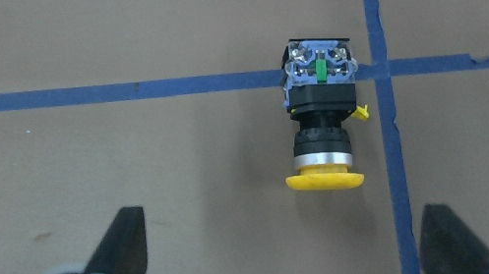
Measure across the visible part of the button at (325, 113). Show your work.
True size ≈ 7.6 cm
Edge pixels: (322, 38), (329, 188)
Size in the image = sqrt((329 - 322)^2 + (188 - 38)^2) = 150 px
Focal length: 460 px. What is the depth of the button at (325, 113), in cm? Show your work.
Depth = focal length * true size / size in the image = 460 * 7.6 / 150 = 23.3 cm
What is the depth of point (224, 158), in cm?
24.8
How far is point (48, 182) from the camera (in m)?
0.241
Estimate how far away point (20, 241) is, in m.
0.235
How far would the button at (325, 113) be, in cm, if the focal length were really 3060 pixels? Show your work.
Depth = focal length * true size / size in the image = 3060 * 7.6 / 150 = 155.0 cm
